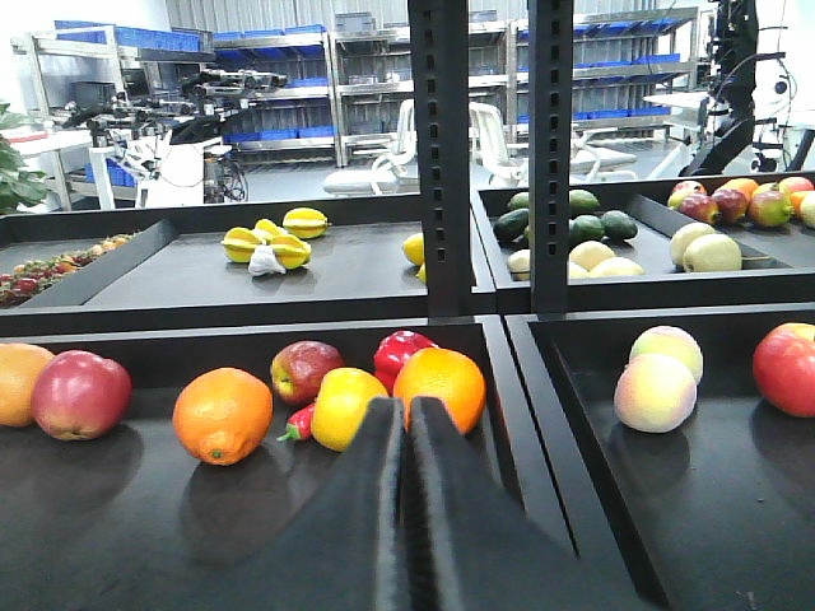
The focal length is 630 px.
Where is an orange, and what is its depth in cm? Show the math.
Position in the image: (222, 414)
Edge pixels: (190, 382), (256, 447)
Apparent size = √((256 - 190)² + (447 - 382)²) = 93 px
True size ≈ 9.0 cm
Distance from the camera = focal length · true size / apparent size = 630 · 9.0 / 93 = 61.0 cm
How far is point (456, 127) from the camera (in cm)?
71.7
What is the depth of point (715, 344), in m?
0.738
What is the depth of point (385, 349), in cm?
70.8
